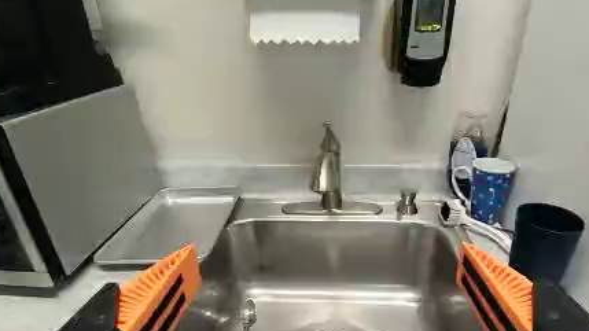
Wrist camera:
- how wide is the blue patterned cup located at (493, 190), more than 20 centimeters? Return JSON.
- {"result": false}
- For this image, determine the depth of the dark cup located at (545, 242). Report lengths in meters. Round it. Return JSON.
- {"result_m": 0.48}
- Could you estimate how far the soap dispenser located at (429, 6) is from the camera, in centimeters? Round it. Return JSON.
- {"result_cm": 66}
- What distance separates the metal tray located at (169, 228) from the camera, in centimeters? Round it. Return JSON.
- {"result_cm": 79}
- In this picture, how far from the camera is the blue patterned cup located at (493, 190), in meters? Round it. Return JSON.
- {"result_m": 0.73}
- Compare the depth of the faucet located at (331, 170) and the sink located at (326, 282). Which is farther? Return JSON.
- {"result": "sink"}
